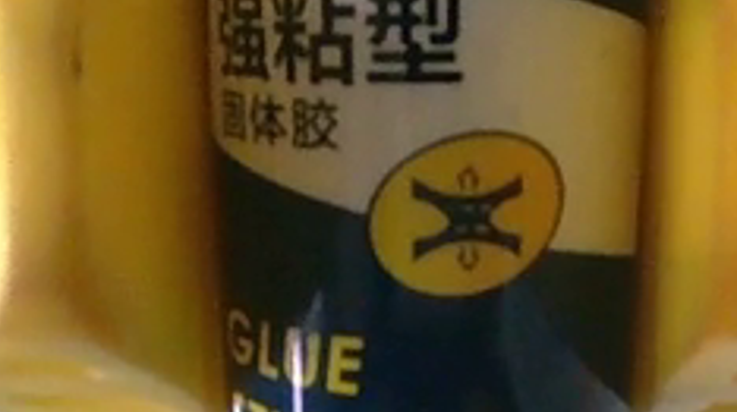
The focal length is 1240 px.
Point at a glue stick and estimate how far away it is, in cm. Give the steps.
Location: (420, 190)
Edge pixels: (222, 191), (637, 191)
Apparent size = 637 - 222 = 415 px
Real size ≈ 2.2 cm
Depth = focal length × real size / apparent size = 1240 × 2.2 / 415 = 6.6 cm
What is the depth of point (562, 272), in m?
0.063
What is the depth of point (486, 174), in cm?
6.0
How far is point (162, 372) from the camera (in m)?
0.063
